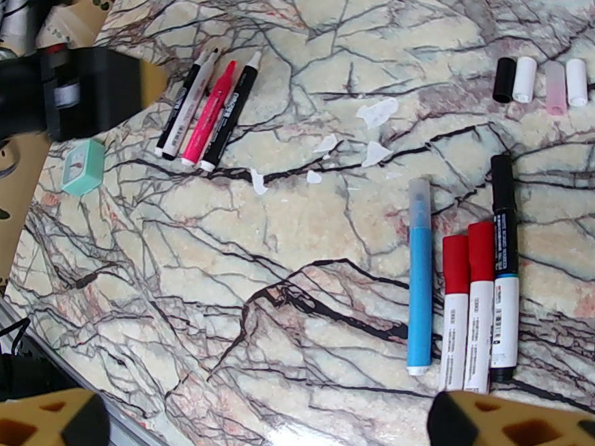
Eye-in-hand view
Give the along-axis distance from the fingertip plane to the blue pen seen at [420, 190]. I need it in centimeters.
20.4 cm

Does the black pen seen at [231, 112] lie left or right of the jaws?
Left

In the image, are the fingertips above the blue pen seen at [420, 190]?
No

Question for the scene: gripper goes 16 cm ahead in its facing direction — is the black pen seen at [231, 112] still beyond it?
Yes

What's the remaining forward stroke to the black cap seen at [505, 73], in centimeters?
23.1 cm

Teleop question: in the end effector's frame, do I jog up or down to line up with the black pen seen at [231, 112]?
Down

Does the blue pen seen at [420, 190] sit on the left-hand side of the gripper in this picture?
No

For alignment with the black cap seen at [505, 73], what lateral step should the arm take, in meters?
0.164 m to the right

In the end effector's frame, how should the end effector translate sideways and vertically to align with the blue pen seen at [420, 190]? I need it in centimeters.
9.9 cm to the right, 7.4 cm down

